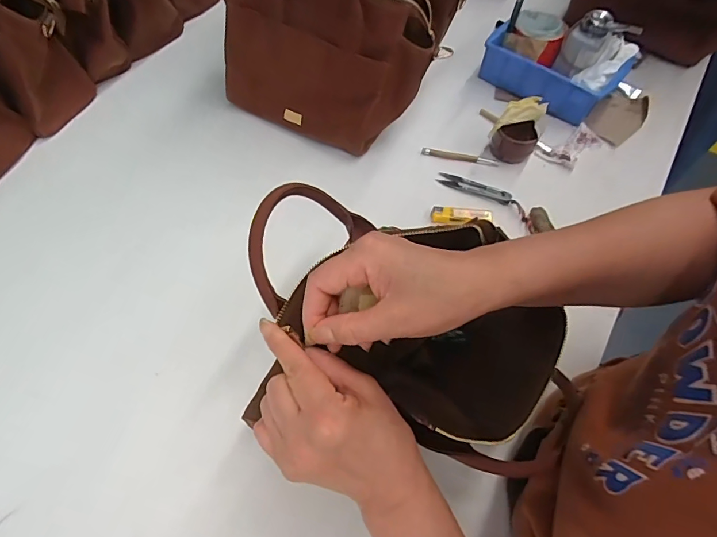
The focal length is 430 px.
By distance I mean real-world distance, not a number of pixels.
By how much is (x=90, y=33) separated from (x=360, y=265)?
61.0 cm

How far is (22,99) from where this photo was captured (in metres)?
0.568

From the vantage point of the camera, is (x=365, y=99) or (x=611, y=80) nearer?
(x=365, y=99)

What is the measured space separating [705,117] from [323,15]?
3.695 ft

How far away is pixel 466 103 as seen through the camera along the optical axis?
0.706m

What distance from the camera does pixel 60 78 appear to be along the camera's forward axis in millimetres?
592

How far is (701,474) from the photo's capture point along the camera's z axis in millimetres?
199

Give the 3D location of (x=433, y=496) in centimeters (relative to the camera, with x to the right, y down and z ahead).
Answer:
(4.6, 14.3, 27.4)

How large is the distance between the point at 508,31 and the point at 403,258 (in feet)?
2.023

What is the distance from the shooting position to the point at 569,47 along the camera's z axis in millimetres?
692

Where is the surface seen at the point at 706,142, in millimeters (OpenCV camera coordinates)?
(961, -349, 1262)

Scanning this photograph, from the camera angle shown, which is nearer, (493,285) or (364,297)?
(493,285)

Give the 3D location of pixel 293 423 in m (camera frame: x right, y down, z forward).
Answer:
(-0.039, 0.091, 0.252)

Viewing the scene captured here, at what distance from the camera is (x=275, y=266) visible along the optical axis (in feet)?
1.704

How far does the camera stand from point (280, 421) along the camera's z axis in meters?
0.262

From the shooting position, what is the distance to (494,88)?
2.404 ft

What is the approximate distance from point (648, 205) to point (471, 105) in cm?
42.6

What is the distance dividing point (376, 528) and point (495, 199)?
1.515ft

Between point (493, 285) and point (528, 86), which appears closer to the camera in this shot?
point (493, 285)

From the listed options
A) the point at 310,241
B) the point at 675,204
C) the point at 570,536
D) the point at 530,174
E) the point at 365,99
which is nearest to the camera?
the point at 570,536

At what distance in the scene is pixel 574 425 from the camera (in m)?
0.326

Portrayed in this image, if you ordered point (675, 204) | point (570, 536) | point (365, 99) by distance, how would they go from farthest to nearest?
1. point (365, 99)
2. point (675, 204)
3. point (570, 536)

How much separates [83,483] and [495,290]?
0.422m
